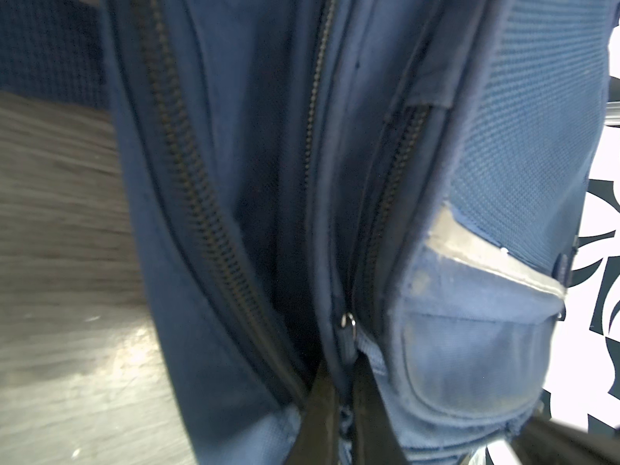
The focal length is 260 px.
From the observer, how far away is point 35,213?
0.271 feet

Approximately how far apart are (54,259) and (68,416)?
52 millimetres

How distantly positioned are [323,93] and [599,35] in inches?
5.32

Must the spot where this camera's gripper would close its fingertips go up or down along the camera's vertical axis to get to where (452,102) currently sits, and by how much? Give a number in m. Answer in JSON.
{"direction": "up", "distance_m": 0.074}

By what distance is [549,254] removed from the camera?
0.132 meters

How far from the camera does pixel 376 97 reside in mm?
60

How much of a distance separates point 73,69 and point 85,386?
0.307ft

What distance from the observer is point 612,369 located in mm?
502

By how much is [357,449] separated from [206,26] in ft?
0.331

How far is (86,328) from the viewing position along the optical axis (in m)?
0.096

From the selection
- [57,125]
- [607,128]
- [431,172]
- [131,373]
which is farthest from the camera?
[607,128]

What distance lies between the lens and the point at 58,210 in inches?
3.34

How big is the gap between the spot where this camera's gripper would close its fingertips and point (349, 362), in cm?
1.4

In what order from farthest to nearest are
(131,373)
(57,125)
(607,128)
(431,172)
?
(607,128) > (131,373) > (57,125) > (431,172)

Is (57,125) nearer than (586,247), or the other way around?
(57,125)

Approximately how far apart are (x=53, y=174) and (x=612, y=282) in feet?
2.882

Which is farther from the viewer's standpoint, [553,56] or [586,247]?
[586,247]

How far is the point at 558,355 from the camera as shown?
0.573 m

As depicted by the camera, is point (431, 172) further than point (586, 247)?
No

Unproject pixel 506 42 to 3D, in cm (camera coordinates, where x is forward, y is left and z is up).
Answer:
(5.7, -4.8, 4.4)

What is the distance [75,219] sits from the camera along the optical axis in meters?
0.088

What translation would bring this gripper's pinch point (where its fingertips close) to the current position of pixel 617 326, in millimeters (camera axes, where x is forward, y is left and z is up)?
(407, -666, -147)

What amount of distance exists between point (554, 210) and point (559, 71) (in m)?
0.070

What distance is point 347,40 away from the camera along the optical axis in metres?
0.055

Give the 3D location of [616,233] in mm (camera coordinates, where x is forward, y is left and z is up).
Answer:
(518, -702, -3)

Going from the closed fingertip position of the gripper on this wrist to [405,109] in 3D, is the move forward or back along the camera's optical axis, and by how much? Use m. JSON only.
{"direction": "back", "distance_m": 0.039}

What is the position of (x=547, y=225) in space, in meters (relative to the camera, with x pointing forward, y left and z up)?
(0.119, -0.121, 0.003)
